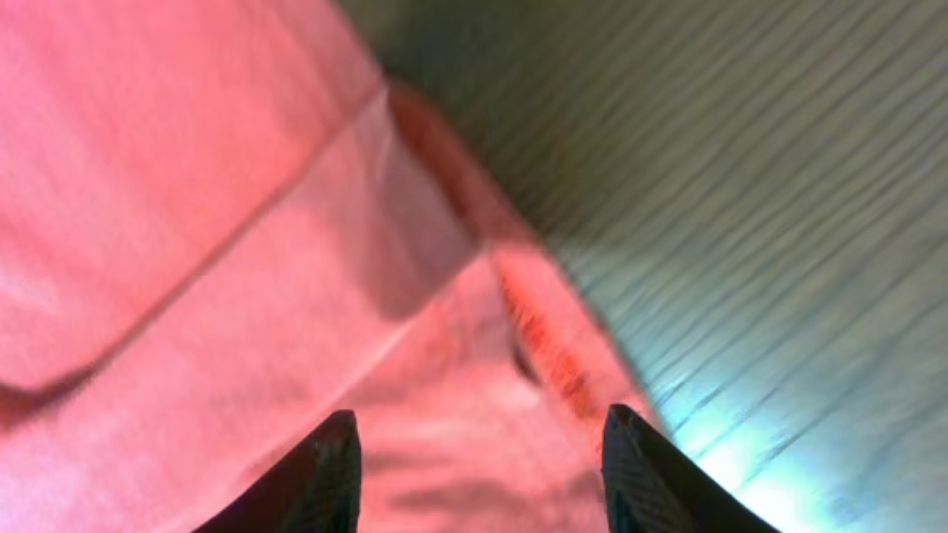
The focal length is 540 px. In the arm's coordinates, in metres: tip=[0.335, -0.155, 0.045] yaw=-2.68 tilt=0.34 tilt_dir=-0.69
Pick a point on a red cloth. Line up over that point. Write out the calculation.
Red cloth: at (228, 278)
Spot straight below the gripper: (508, 355)
Error right in the picture ≈ -0.084 m
Error up in the picture ≈ 0.020 m
Picture right, in the arm's axes = (cos(yaw), sin(yaw)) = (cos(-2.68), sin(-2.68)) = (-0.895, -0.445)
Picture up, in the arm's axes = (-sin(yaw), cos(yaw)) = (0.445, -0.895)
Move = error right · picture right + error up · picture up = -0.084 · (-0.895, -0.445) + 0.020 · (0.445, -0.895) = (0.084, 0.019) m
New position = tip + move = (0.335, -0.155) + (0.084, 0.019) = (0.419, -0.136) m
Distance to move = √(0.084² + 0.019²) = 0.086 m
Lined up before the move (within 0.02 m)? 0.086 ≥ 0.02, so no
